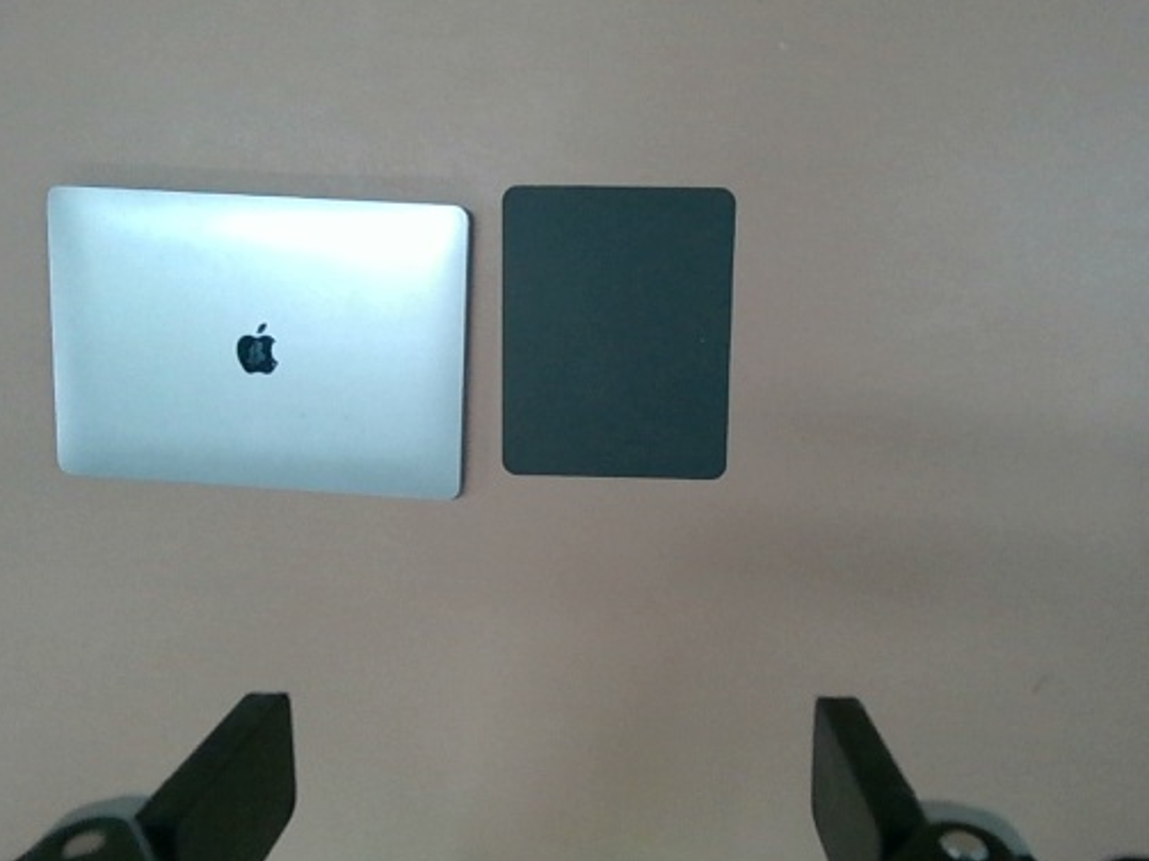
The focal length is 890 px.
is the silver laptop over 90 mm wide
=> yep
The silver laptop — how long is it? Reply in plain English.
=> Roughly 302 mm at its longest.
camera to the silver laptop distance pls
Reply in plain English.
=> Close to 636 mm.
